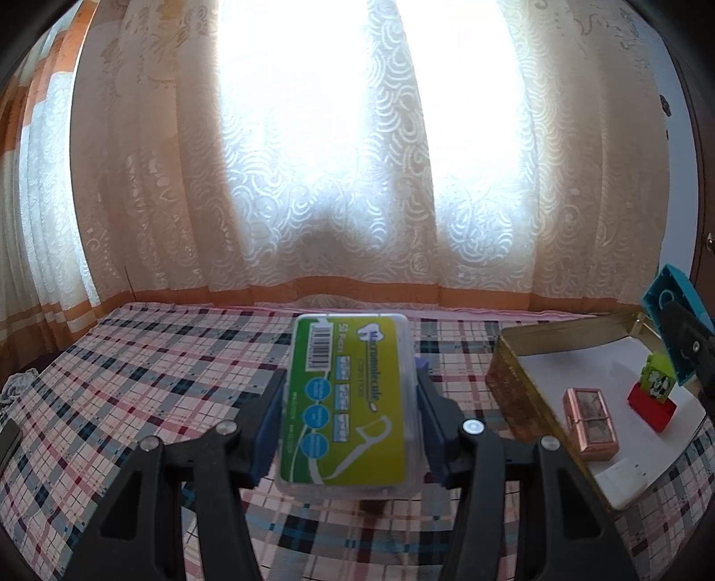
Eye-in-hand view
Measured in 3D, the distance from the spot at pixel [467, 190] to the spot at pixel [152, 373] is 44 centimeters.
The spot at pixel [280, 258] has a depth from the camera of 38 centimeters.
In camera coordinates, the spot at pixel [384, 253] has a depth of 35 centimeters.
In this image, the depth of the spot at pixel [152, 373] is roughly 26 centimeters.
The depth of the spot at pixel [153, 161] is 31 centimeters.
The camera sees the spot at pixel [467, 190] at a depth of 29 centimeters.
